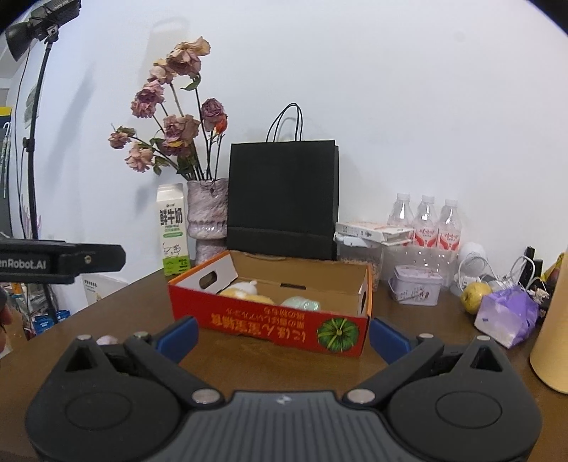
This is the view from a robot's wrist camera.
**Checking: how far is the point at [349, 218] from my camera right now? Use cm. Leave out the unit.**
63.9

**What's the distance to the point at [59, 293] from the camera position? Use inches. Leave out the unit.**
48.2

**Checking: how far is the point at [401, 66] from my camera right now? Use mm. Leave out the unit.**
485

